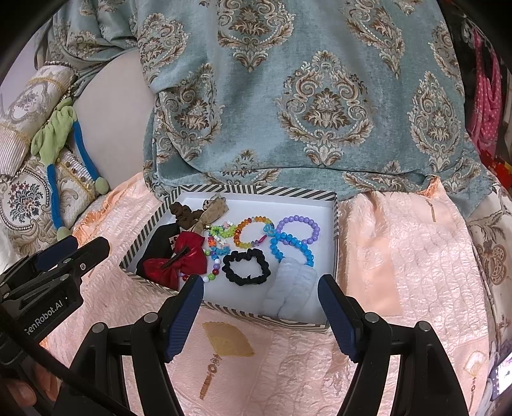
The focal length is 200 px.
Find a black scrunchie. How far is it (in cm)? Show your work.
Position in the image: (251, 253)
Edges: (222, 270), (268, 264)
Apparent size = √((268 − 222)² + (270 − 264)²) = 46 px
Physical size ≈ 6.7 cm
Distance = focal length × physical size ÷ apparent size = 200 × 6.7 ÷ 46 = 29.1 cm
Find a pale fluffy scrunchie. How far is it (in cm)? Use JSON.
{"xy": [288, 293], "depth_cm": 20.6}
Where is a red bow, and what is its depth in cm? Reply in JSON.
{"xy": [192, 262], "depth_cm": 27.9}
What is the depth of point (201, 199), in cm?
41.3
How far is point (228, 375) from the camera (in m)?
0.176
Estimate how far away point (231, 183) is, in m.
0.430
